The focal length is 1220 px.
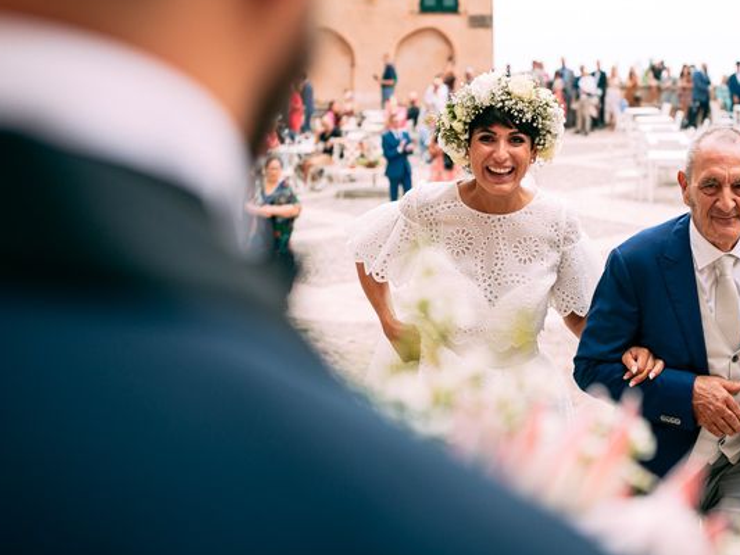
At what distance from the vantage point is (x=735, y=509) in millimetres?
3256

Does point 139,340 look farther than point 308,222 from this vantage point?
No

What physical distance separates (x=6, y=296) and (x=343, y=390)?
172mm

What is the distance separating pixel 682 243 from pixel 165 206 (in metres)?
2.91

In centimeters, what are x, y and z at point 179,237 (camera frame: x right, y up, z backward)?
(-9, 2, -56)

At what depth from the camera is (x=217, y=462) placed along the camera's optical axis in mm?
525

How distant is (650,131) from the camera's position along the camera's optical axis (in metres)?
20.4

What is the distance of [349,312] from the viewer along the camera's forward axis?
30.1 feet

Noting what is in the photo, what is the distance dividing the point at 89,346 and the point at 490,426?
0.47 metres

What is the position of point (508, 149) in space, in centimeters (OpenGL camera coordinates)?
(47, 44, -417)

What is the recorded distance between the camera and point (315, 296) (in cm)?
943

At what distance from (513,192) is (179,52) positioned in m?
3.66

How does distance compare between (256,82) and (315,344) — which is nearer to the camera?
(256,82)

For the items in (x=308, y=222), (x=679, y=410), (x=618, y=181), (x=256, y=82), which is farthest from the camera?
(x=618, y=181)

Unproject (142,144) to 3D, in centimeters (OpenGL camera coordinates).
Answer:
(-10, 6, -56)

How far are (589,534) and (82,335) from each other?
0.26m

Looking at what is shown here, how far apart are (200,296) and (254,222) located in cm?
60

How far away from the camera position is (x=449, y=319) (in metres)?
1.34

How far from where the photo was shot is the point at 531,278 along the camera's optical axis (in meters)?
4.06

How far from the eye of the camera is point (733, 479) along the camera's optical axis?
3.30m

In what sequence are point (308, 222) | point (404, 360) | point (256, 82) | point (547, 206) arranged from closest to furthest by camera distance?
point (256, 82) → point (404, 360) → point (547, 206) → point (308, 222)

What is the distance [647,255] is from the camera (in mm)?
3339

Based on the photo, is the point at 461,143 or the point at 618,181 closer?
the point at 461,143
